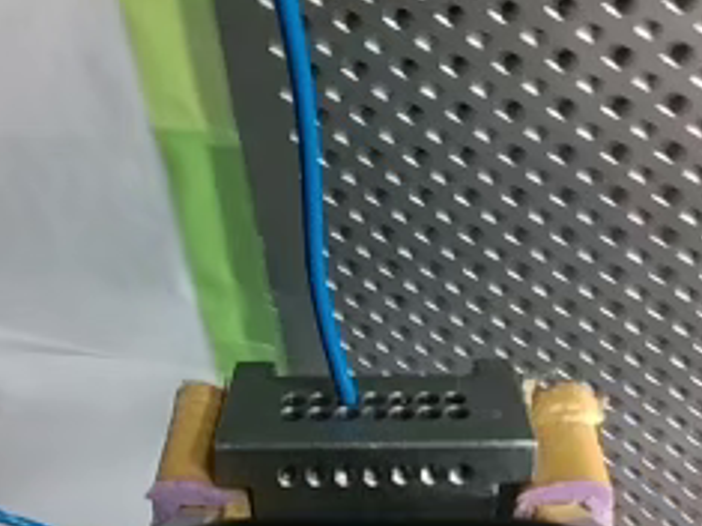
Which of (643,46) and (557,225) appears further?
(557,225)

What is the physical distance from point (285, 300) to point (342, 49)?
0.465 feet

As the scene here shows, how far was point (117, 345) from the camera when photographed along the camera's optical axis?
0.512 metres

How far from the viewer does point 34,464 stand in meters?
0.623

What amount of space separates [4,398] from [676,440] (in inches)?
16.39

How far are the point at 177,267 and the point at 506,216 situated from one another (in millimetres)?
172

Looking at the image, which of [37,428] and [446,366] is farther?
[37,428]

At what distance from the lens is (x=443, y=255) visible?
1.327 ft

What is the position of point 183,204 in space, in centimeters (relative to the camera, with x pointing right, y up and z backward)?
(-7.9, 2.7, -42.7)

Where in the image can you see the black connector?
[371, 425]

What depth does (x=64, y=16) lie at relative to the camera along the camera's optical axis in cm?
38.3

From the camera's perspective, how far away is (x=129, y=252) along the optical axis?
462mm

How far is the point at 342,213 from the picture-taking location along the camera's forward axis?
405 mm

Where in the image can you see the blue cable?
(309, 127)

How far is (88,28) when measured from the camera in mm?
384

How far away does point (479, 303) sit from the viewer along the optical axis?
419mm

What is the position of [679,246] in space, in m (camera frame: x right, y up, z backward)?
(0.136, 0.007, -0.369)

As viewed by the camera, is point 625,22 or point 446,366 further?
point 446,366

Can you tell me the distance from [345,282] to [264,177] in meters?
0.064
